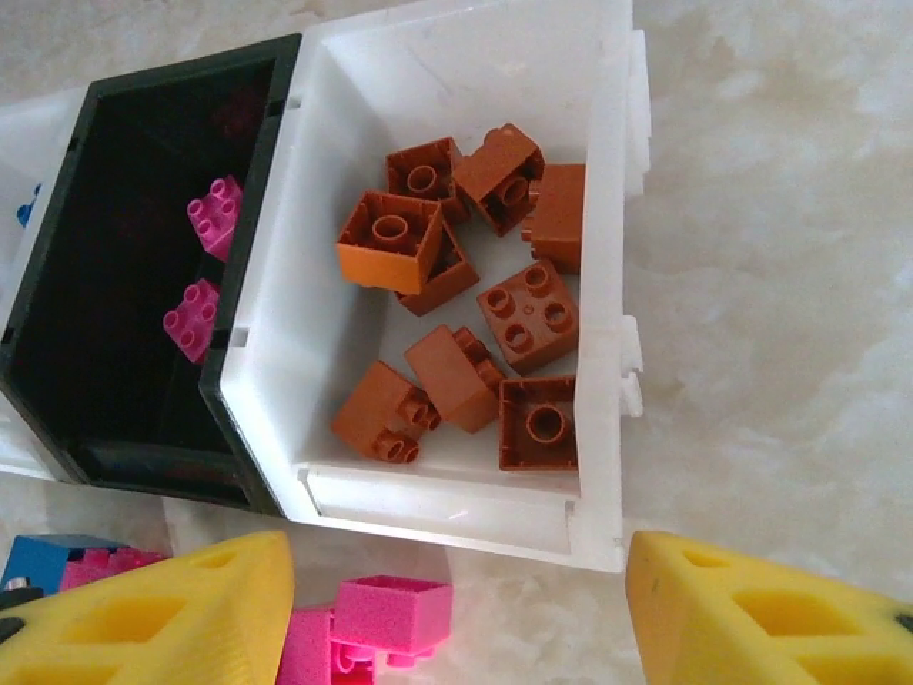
If the camera were centred on the blue lego located at x=39, y=557 and should pan to centre the orange-brown brick located at x=381, y=421, which pan direction would be an error, right or left?
left
To make the pink lego located at x=189, y=324's bounding box enclose the orange-brown brick located at x=381, y=421 as well, do you extend it on the left or right side?
right
Which side of the blue lego located at x=39, y=557, left or right from the camera's view, can a gripper come in from sideways with no risk of bumping the pink lego located at x=189, y=324?
left
